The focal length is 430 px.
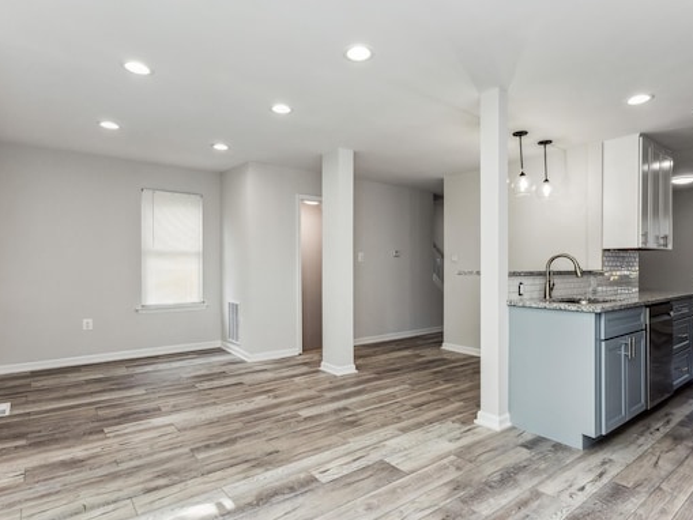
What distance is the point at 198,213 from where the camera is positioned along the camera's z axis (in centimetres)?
574

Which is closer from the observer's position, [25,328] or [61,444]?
[61,444]

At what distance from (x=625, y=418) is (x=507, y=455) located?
3.02 feet

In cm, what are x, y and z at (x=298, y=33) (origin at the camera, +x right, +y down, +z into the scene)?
(-25, -120, 231)

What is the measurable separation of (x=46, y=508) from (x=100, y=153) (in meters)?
3.94

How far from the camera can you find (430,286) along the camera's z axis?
7.08m

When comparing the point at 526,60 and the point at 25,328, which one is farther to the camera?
the point at 25,328

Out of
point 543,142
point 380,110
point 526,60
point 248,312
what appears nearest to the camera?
point 526,60

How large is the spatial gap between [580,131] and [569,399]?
2.45 metres

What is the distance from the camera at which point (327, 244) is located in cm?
477

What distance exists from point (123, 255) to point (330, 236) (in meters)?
2.53

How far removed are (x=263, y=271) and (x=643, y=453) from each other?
4057mm

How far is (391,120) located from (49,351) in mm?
4391

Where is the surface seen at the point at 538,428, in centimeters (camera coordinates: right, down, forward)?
(131, 115, 285)

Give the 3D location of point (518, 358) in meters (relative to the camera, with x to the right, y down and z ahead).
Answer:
(1.23, 0.70, 3.00)

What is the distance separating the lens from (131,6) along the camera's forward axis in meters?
2.10

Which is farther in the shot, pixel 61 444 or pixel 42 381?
pixel 42 381

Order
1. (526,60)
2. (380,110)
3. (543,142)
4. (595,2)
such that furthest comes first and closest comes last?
(543,142)
(380,110)
(526,60)
(595,2)

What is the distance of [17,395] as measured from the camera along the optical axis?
3.86 metres

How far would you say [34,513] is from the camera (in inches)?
80.6

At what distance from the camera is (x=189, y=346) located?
5681 mm

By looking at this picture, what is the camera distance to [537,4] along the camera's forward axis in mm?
2009

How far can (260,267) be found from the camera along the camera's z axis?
17.2 ft
